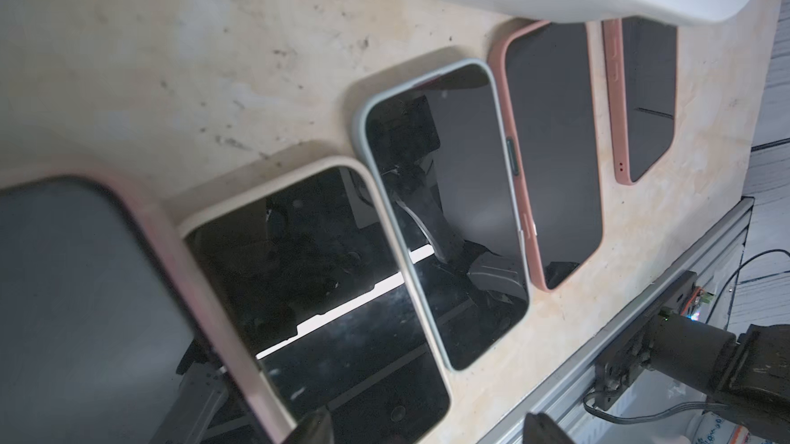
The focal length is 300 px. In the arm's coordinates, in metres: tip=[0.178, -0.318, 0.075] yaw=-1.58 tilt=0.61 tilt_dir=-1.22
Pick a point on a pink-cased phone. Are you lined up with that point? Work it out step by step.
Pink-cased phone: at (73, 315)
Going straight down, the gripper lands at: (355, 342)
Error right in the picture ≈ -0.083 m
Error up in the picture ≈ 0.035 m
Picture right, in the arm's axes = (cos(yaw), sin(yaw)) = (cos(-1.58), sin(-1.58)) = (-0.009, -1.000)
Picture up, in the arm's axes = (-sin(yaw), cos(yaw)) = (1.000, -0.009)
Move = error right × picture right + error up × picture up = -0.083 × (-0.009, -1.000) + 0.035 × (1.000, -0.009) = (0.036, 0.083) m
New position = tip + move = (0.178, -0.318) + (0.036, 0.083) = (0.214, -0.235) m
Length of the move = √(0.036² + 0.083²) = 0.090 m
Lined up (within 0.02 m)? 0.090 ≥ 0.02, so no
